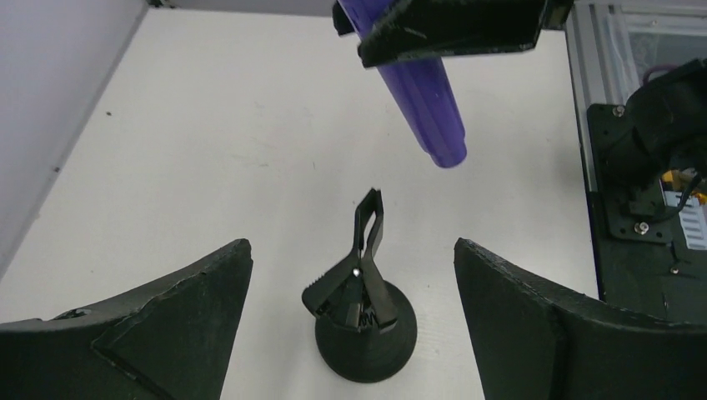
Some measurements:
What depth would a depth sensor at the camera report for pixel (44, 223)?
About 47 cm.
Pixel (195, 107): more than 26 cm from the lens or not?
Yes.
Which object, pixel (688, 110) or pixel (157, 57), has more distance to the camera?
Pixel (157, 57).
